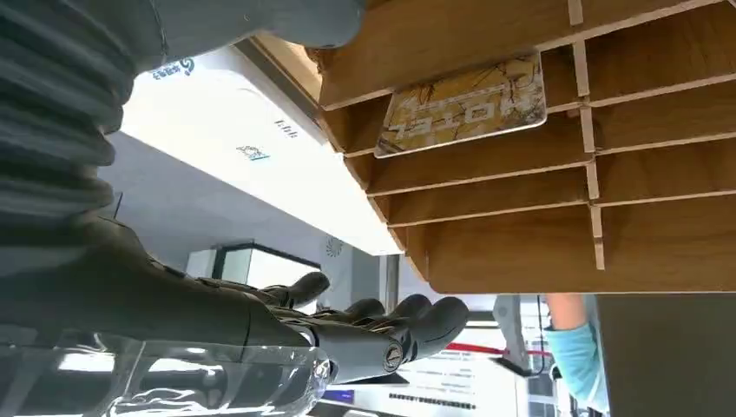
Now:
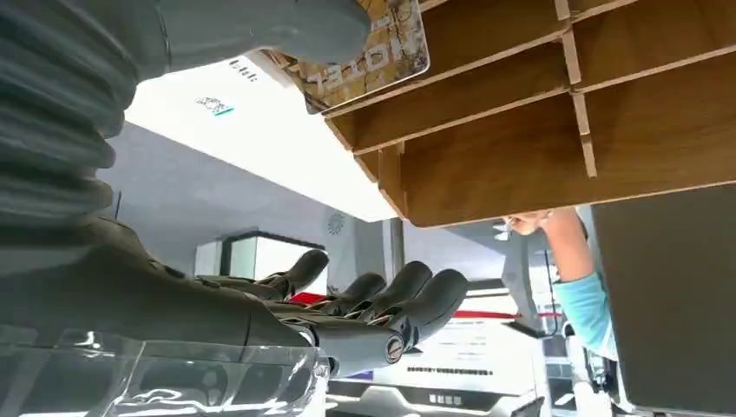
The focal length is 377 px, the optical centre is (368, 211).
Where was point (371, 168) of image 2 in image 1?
[400, 238]
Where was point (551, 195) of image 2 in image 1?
[562, 281]
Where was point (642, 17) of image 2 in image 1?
[653, 150]
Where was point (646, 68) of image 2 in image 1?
[654, 197]
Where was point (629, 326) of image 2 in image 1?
[623, 400]
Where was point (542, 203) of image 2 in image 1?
[553, 288]
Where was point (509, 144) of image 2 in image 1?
[526, 227]
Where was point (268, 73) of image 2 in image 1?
[308, 132]
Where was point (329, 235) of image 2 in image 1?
[327, 256]
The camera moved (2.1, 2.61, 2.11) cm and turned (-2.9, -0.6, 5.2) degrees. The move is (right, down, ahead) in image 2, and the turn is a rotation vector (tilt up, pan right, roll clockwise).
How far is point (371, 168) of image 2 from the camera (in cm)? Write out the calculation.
Same point in image 1: (400, 238)
Lens distortion: small
Without the rotation = (400, 238) rotated by (2.9, 0.6, -5.2) degrees = (405, 216)
Parallax in y = 216 - 168 = 48 px
Pixels from centre = 216 - 211 = 5 px
Depth = (focal length · move down - pixels from centre · move ahead) / parallax = (377 · 2.61 - 5 · 2.11) / 48 = (983.97 - 10.55) / 48 = 973.42 / 48 = 20.3 cm
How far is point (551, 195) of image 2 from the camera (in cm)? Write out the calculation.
Same point in image 1: (562, 281)
Lens distortion: small
Without the rotation = (562, 281) rotated by (2.9, 0.6, -5.2) degrees = (570, 244)
Parallax in y = 244 - 195 = 49 px
Pixels from centre = 244 - 211 = 33 px
Depth = (focal length · move down - pixels from centre · move ahead) / parallax = (377 · 2.61 - 33 · 2.11) / 49 = (983.97 - 69.63) / 49 = 914.34 / 49 = 18.7 cm
